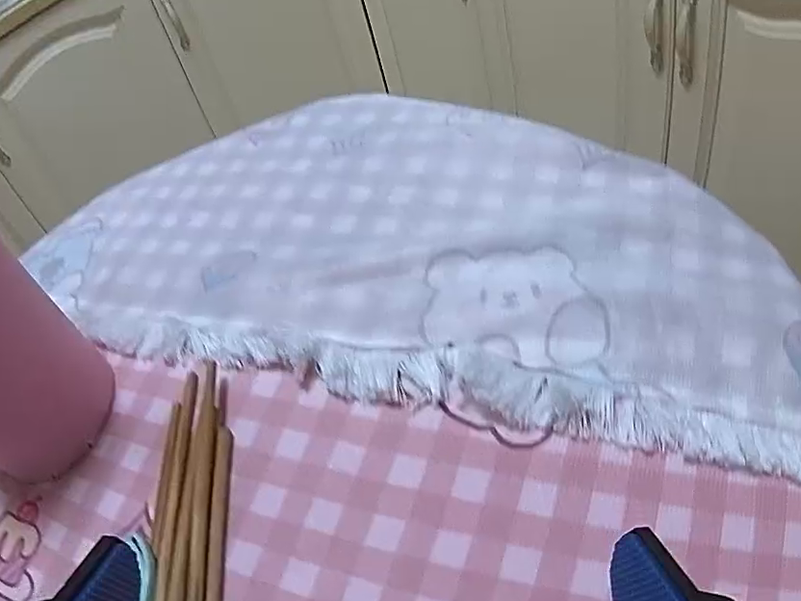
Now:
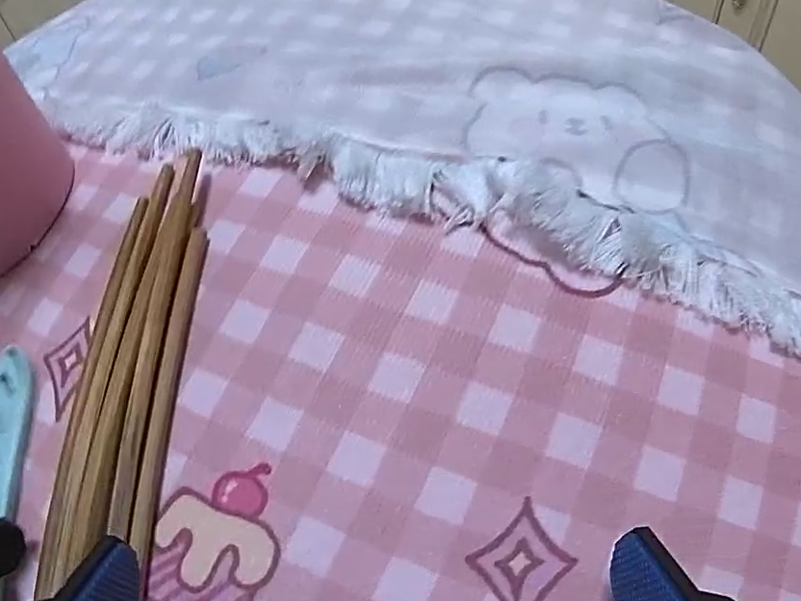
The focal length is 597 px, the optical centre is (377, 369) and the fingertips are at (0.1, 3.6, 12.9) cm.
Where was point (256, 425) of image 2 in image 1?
[285, 579]
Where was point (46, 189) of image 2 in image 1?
[95, 399]
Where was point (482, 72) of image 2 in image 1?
[433, 259]
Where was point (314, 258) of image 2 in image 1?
[315, 445]
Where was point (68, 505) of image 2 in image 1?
out of view
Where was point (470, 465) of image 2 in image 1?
[444, 592]
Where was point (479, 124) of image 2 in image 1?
[433, 311]
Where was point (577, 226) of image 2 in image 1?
[510, 395]
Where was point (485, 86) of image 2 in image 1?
[437, 271]
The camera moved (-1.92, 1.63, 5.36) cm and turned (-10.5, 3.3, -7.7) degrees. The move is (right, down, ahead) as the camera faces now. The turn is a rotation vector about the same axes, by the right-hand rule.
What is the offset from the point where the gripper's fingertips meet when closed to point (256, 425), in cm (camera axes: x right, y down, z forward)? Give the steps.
In image 1: (285, 579)
Lens distortion: too large to triangulate
Depth by eye ≈ 15.5 cm
Right of the camera = (x − centre x) × depth / focal length = (256 − 377) × 15.5 / 597 = -3.1 cm
Down from the camera = (y − centre y) × depth / focal length = (425 − 369) × 15.5 / 597 = 1.5 cm
Offset = (right, down, depth) − fingertips = (-3.1, 1.5, 15.5) − (0.1, 3.6, 12.9) = (-3.2, -2.1, 2.6) cm
Between the fingers? no
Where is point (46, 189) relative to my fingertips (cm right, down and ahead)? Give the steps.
In image 1: (95, 399)
Lens distortion: too large to triangulate
Depth by eye ≈ 19.5 cm
Right of the camera ≈ -12.6 cm
Down from the camera ≈ -6.9 cm
Offset = (right, down, depth) − fingertips = (-12.6, -6.9, 19.5) − (0.1, 3.6, 12.9) = (-12.7, -10.5, 6.6) cm
Between the fingers? no
